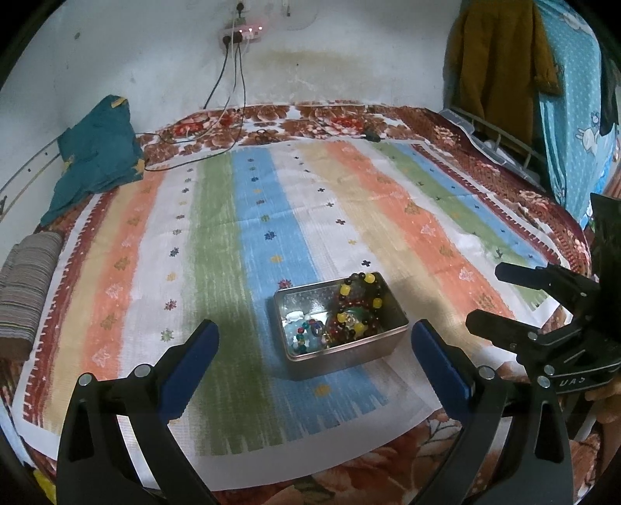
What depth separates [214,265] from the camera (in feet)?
1.244

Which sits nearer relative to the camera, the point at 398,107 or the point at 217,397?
the point at 217,397

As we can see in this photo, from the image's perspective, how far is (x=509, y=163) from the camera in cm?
80.6

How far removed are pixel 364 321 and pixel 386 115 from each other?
1063 millimetres

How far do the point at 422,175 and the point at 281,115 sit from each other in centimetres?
63.7

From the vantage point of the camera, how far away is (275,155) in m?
0.697

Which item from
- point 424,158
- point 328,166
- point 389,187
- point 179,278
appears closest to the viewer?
point 179,278

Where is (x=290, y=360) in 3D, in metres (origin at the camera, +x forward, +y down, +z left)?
(0.220, 0.103, 0.023)

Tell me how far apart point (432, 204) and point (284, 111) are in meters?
0.743

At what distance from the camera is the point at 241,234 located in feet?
1.452

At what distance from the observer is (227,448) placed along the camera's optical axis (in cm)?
18.0

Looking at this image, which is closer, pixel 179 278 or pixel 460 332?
pixel 460 332

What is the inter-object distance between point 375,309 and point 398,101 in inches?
48.81

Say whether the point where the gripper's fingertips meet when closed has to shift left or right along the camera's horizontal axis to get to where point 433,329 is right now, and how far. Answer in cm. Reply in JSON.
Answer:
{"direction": "right", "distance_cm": 5.4}

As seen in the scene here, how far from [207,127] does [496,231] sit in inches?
43.39

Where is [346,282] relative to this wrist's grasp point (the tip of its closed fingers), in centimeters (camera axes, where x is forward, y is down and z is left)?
(16.5, -0.2, -4.0)

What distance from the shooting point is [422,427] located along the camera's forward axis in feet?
0.585

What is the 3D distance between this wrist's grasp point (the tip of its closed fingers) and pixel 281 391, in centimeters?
17.2

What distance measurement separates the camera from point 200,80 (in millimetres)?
736

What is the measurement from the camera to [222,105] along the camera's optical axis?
859mm

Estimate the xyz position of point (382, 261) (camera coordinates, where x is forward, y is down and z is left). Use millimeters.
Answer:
(408, 9, -119)

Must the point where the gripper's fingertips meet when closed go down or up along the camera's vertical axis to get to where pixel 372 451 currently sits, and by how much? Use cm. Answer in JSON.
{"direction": "down", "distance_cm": 15.2}

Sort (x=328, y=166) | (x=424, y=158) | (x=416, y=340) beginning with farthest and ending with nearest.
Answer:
1. (x=424, y=158)
2. (x=328, y=166)
3. (x=416, y=340)

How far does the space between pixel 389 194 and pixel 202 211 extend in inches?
17.74

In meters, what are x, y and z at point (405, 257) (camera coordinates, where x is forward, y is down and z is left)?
(0.419, 0.002, -0.169)

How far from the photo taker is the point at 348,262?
40.5 centimetres
